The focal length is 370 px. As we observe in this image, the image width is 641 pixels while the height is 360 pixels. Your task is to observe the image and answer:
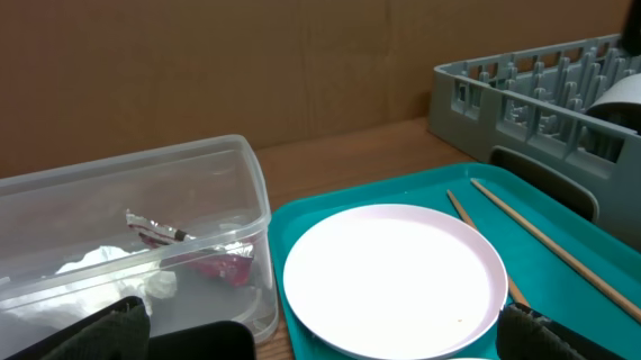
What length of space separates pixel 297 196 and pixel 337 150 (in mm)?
142

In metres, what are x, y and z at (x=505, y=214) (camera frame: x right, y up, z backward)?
(0.201, -0.037, -0.391)

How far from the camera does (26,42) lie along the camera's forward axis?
1.556 ft

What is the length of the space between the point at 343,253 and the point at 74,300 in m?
0.218

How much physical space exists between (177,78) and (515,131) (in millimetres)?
469

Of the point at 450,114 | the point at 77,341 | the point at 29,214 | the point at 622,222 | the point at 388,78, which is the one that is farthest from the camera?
the point at 388,78

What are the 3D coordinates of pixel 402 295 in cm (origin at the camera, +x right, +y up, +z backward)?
(6.9, -9.8, -30.6)

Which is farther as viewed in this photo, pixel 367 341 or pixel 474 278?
pixel 474 278

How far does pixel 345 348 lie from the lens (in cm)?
25.2

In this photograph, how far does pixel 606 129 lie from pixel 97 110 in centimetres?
62.6

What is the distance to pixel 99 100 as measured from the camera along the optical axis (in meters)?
0.526

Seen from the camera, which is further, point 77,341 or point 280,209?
point 280,209

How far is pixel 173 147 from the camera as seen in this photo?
1.242ft

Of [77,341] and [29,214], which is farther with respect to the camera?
[29,214]

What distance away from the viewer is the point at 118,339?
81 mm

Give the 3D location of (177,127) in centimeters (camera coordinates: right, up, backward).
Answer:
(-22.2, 8.1, -57.0)

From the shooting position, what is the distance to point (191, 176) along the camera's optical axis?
39.1cm

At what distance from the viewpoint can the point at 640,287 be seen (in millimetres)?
291

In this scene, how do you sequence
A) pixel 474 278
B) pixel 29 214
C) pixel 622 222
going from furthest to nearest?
1. pixel 29 214
2. pixel 622 222
3. pixel 474 278

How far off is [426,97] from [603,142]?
0.342 metres

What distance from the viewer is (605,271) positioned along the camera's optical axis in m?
0.310

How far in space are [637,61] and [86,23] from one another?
894 mm

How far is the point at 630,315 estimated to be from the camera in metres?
0.269
